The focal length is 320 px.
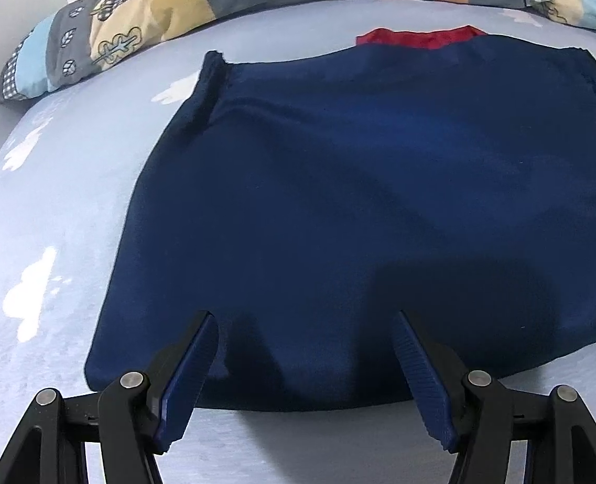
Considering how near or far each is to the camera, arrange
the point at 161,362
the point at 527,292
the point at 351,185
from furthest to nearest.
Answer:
the point at 351,185 → the point at 527,292 → the point at 161,362

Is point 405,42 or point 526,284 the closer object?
point 526,284

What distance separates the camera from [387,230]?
146 millimetres

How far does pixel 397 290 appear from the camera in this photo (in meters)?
0.130

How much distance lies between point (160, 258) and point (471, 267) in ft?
0.493

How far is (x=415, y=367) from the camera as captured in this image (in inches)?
3.44

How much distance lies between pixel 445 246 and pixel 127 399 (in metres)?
0.133

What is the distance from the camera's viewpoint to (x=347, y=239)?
147mm

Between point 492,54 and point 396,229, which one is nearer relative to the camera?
point 396,229

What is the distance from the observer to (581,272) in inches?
4.34

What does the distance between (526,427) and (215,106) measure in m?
0.257

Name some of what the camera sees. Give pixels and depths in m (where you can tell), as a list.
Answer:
- navy garment (405,187): 0.157 m
- light blue bed sheet (12,214)

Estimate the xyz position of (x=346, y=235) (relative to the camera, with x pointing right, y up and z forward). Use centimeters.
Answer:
(2.2, 0.3, 14.9)

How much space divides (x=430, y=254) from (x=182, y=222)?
0.413ft

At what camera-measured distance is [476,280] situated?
124 millimetres

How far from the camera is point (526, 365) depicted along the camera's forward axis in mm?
109

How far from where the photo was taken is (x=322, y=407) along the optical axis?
122 millimetres

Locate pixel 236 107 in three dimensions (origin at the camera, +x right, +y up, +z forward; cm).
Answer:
(-4.4, 9.6, 21.8)
